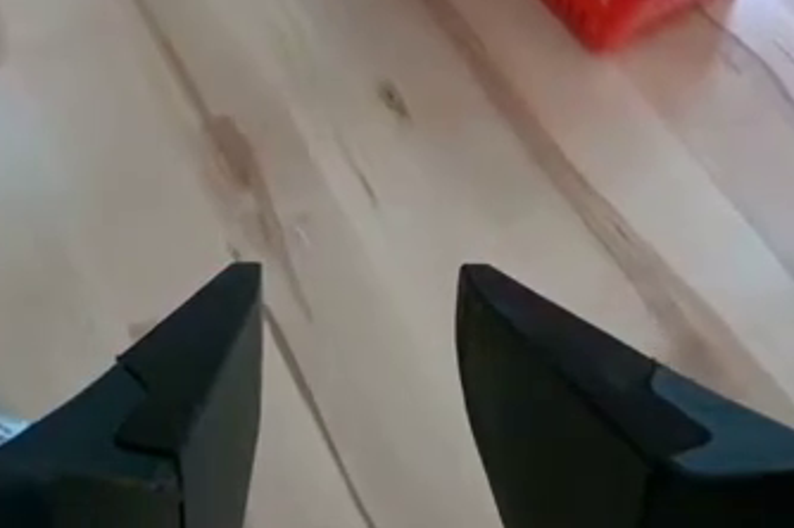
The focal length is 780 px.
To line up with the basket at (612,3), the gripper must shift right.
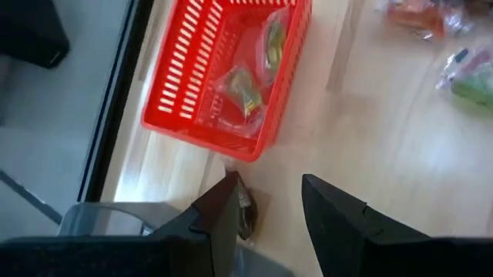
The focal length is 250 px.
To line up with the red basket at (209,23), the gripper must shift left.
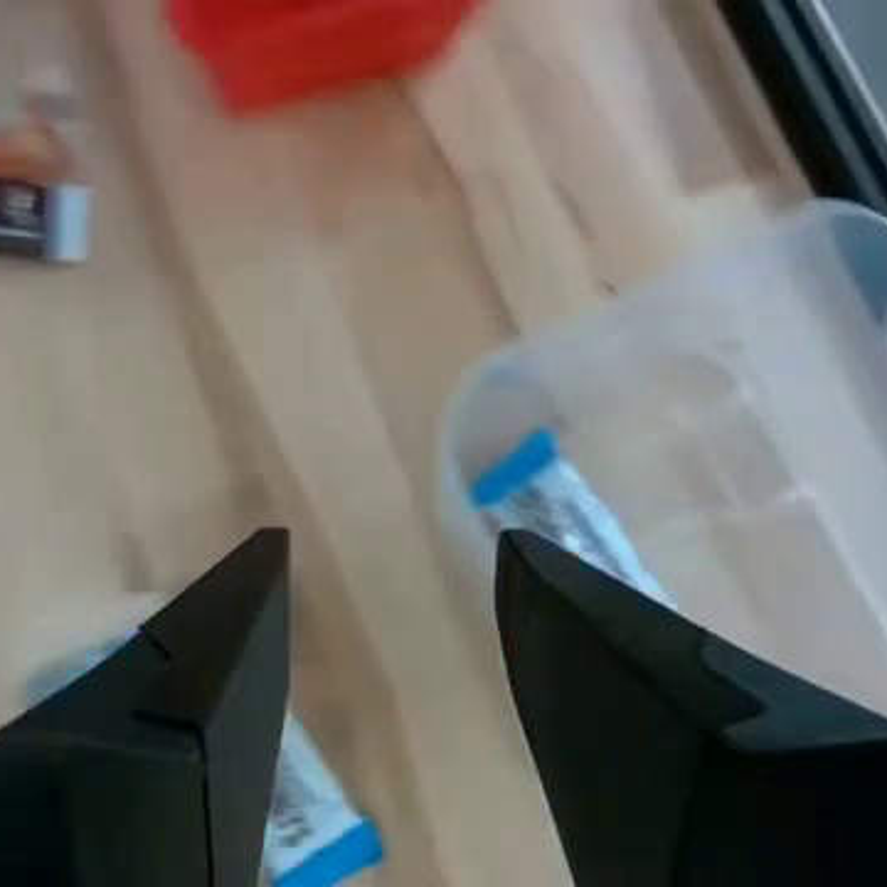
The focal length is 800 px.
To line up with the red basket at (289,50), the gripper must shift left.
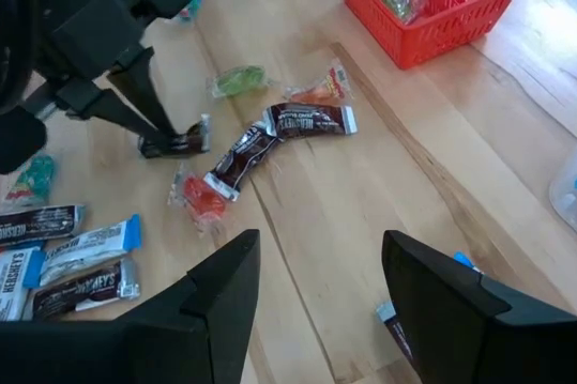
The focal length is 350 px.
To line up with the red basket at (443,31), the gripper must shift right.
